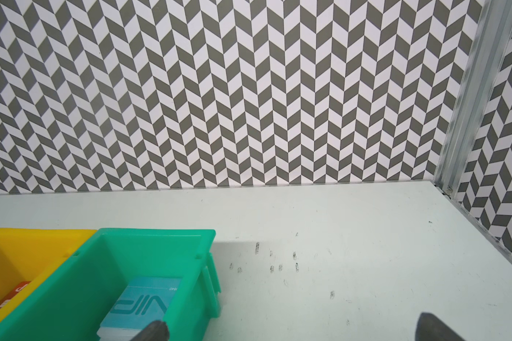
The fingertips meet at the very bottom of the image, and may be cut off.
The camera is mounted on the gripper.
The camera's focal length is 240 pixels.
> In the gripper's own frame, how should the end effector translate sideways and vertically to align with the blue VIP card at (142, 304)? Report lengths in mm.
135 mm left, 116 mm down
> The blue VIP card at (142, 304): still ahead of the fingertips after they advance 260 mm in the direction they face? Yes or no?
No
